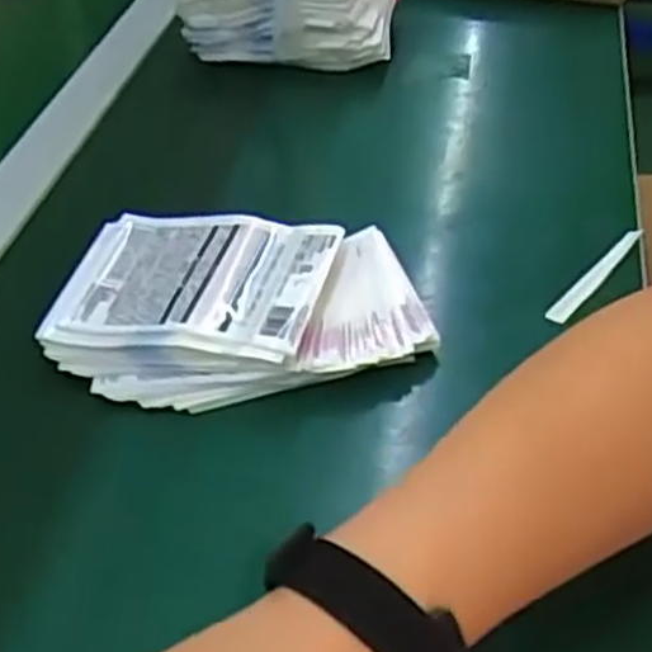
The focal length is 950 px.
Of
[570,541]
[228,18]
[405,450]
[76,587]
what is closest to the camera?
[570,541]

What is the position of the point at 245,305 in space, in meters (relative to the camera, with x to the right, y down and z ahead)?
(-0.043, -0.011, 0.500)

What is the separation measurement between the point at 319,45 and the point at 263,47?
48 millimetres

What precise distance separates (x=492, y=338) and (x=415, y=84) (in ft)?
1.06

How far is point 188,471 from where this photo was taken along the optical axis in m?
0.58

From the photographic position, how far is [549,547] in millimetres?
353

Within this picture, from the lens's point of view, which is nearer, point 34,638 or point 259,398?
point 259,398

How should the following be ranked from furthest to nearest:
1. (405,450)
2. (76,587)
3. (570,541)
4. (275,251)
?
(76,587) → (275,251) → (405,450) → (570,541)

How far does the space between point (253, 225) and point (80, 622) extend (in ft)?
0.93

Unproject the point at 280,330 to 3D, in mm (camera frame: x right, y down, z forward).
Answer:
(-23, 2, 485)

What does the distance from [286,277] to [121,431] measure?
0.14 meters

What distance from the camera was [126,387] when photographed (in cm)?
50.2

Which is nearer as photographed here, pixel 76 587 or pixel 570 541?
pixel 570 541

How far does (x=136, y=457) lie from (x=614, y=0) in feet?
1.89

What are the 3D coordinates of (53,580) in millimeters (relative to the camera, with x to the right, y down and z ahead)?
(-175, 164, 605)

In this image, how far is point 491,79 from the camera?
80.0cm

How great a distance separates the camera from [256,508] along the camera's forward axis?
1.933 ft

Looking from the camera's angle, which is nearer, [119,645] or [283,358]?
[283,358]

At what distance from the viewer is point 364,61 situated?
76.6 centimetres

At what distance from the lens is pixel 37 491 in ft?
1.92

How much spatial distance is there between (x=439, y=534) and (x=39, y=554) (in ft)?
1.12

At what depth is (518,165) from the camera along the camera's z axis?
0.85 metres

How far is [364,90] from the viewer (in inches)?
31.21
